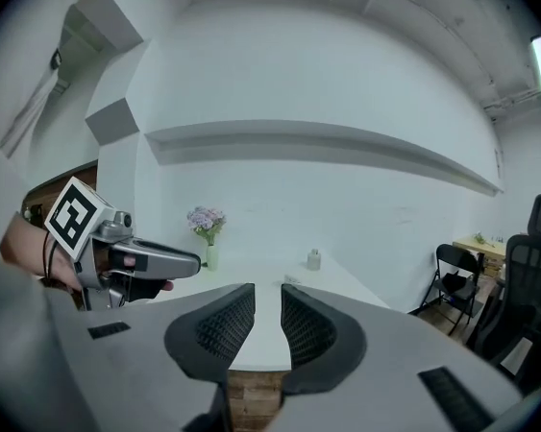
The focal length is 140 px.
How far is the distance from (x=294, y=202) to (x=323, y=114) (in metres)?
0.484

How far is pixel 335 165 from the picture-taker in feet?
2.610

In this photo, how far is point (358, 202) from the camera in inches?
32.19

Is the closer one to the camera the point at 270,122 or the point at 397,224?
the point at 270,122

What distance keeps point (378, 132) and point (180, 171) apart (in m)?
1.162

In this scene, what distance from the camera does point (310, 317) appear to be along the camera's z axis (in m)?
0.072

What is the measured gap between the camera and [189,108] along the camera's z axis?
0.590m

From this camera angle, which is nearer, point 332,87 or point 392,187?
point 332,87

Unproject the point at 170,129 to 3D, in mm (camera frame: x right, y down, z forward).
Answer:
(-525, -461, 606)

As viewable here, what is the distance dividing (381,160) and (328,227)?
1.945ft

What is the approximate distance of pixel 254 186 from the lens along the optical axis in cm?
79.1

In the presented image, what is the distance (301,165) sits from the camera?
79.0 centimetres

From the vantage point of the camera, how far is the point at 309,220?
0.815 meters

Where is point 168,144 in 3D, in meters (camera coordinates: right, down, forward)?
(-0.641, -0.455, 0.749)

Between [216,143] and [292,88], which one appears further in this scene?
[216,143]

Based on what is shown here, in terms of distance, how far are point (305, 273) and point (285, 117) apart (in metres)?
0.747

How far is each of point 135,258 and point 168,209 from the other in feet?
2.703

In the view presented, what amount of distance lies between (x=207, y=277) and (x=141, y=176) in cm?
66.6

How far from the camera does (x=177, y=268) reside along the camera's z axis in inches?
5.78

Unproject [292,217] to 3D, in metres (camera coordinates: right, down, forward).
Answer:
(0.124, 0.008, 0.811)

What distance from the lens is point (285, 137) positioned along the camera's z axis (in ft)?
2.537
